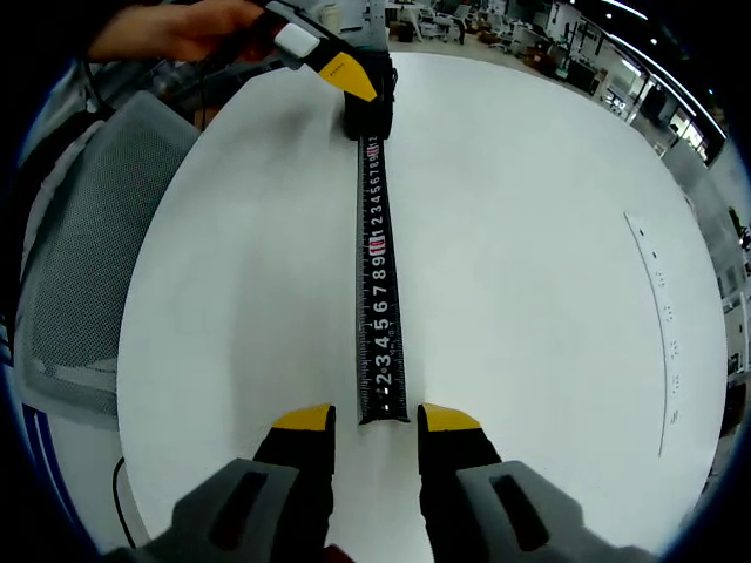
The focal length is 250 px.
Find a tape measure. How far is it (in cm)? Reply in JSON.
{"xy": [381, 380], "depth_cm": 12.3}
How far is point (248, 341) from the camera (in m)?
0.148
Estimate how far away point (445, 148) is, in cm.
20.8
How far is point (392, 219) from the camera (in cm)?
17.8
